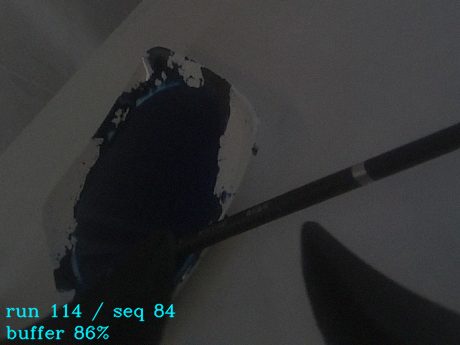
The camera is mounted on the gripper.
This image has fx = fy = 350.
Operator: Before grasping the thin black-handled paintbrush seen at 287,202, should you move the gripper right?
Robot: Yes.
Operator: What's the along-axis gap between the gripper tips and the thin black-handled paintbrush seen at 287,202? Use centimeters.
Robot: 5.3 centimeters.
